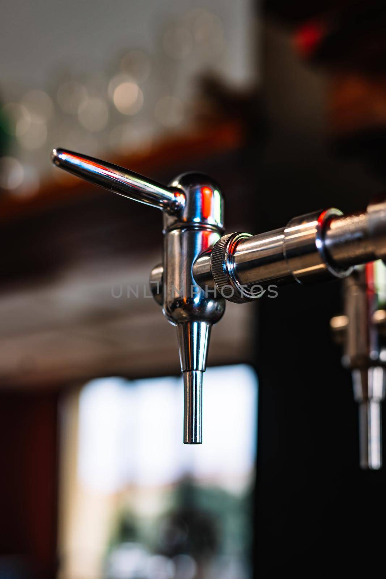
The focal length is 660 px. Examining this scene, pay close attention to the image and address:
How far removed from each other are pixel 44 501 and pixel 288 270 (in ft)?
16.1

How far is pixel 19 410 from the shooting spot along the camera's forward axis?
4.94 metres

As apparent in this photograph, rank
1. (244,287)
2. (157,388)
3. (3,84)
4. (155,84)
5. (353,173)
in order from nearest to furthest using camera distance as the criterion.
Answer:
(244,287) < (353,173) < (155,84) < (3,84) < (157,388)

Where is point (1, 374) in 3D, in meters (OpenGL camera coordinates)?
(-1.24, -0.55, -4.26)

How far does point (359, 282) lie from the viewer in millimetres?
434

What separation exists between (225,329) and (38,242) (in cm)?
148

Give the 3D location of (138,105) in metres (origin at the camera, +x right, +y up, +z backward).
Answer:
(-0.11, 0.38, -1.38)

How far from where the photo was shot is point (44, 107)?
1515 millimetres

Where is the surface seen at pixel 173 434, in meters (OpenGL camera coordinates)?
(-0.13, -1.00, -4.54)

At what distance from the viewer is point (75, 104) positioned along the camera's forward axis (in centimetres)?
145

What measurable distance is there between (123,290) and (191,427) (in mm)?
197

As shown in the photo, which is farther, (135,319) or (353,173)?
(135,319)

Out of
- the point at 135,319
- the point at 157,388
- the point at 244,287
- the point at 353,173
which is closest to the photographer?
the point at 244,287

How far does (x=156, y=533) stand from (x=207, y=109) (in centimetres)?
402

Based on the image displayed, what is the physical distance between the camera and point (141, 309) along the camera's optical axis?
7.59ft

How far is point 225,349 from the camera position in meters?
3.63

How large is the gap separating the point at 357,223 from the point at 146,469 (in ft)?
15.1

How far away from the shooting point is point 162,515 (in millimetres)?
4629

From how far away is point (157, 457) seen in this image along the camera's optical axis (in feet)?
15.1

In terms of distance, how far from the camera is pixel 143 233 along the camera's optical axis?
139cm

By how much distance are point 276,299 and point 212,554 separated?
3643mm

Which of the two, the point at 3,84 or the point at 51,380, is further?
the point at 51,380

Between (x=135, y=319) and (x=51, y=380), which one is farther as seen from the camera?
(x=51, y=380)
